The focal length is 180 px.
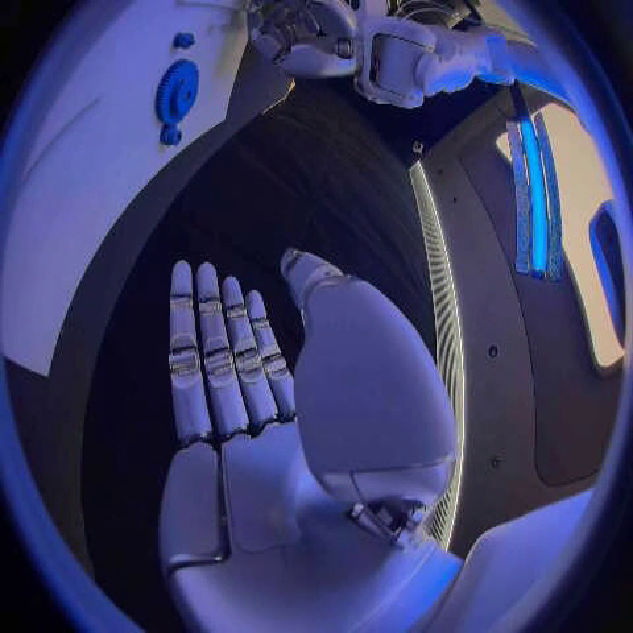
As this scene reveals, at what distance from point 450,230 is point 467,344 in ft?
3.298

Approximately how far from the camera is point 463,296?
1.260 meters

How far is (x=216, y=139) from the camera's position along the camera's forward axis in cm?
26.9

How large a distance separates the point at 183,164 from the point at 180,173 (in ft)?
0.047

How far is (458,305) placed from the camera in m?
1.295

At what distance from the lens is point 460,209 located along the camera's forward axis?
1371 mm

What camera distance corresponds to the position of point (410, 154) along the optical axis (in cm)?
198.8

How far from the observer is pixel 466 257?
4.219ft

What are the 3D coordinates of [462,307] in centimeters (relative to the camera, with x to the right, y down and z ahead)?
(135.3, -5.6, 125.7)

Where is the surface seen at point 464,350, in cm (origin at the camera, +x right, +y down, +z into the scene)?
(129.4, 23.3, 115.9)

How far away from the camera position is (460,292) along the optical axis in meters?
1.291

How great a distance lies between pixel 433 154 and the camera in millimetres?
1754

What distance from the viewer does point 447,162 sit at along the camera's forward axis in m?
1.537

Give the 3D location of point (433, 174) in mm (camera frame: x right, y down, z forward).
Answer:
(1618, -1505, 1751)
